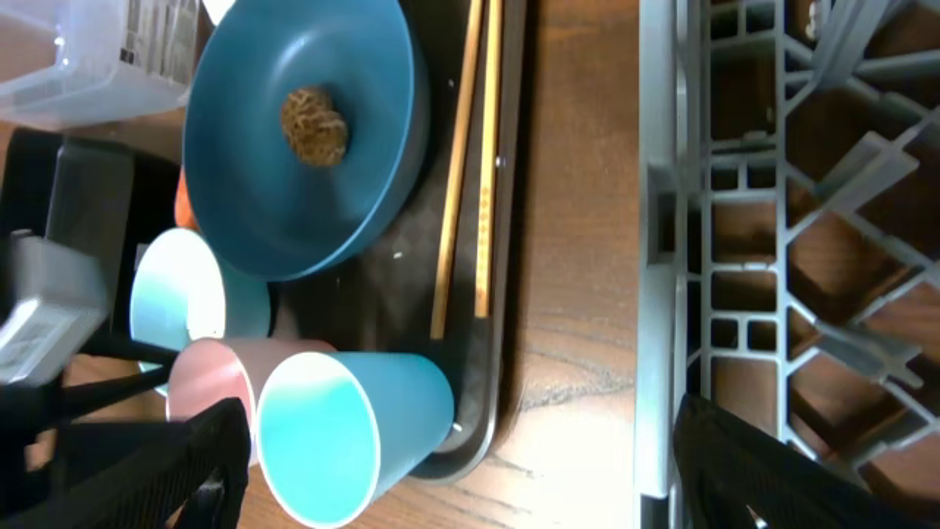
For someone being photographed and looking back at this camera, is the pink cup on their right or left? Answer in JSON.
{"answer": "right"}
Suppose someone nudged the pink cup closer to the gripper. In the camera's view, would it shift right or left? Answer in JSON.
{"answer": "right"}
